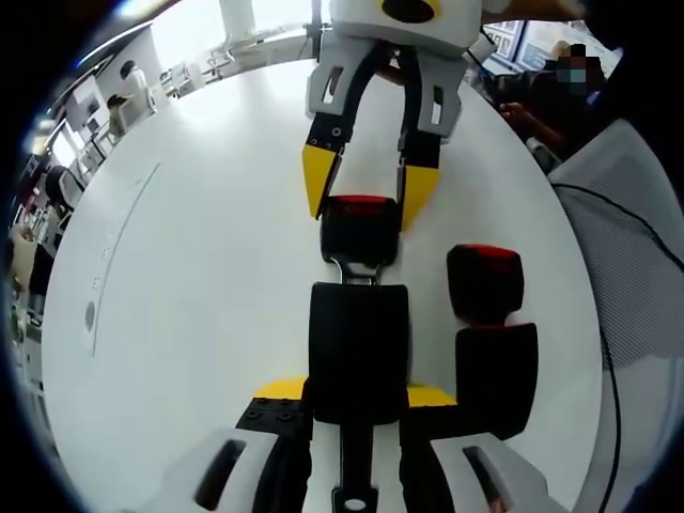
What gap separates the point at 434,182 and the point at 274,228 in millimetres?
119

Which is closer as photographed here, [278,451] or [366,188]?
[278,451]

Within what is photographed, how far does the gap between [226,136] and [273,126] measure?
0.066 metres

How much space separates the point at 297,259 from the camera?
0.152 meters

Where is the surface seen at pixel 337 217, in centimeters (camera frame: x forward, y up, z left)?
(14.1, 3.5, 0.9)

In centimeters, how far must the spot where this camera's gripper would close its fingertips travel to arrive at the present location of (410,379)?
3.4

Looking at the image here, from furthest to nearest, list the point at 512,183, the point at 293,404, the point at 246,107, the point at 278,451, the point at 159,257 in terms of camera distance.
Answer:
1. the point at 246,107
2. the point at 512,183
3. the point at 159,257
4. the point at 293,404
5. the point at 278,451

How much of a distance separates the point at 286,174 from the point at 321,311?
5.37 inches

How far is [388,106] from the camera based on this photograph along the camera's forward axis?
0.784ft

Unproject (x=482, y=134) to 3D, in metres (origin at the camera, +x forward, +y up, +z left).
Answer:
(0.227, 0.188, -0.178)

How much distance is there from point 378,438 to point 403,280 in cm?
10.3

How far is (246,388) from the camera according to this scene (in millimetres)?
118

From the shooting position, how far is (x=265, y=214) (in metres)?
0.167

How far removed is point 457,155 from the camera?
202 millimetres

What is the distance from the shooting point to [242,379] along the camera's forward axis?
120 millimetres

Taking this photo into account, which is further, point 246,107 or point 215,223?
point 246,107

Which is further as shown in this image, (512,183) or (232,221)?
(512,183)

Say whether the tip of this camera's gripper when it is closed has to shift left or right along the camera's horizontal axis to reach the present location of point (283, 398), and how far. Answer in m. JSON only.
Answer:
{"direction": "left", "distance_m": 0.032}

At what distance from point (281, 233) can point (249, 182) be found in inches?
2.84

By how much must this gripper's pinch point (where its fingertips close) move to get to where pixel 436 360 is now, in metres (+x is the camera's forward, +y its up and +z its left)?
(0.011, 0.004, -0.050)

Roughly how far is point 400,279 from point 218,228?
0.149 meters

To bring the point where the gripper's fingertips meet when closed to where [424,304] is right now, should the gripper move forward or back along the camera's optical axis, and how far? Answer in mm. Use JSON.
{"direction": "forward", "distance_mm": 25}

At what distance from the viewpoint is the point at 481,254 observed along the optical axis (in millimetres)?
124

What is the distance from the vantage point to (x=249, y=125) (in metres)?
0.224

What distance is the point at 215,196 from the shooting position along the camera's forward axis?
6.96 inches

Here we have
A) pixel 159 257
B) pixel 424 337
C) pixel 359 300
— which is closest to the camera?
pixel 359 300

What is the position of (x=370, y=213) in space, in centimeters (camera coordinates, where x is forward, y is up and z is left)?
(14.2, 3.8, -1.2)
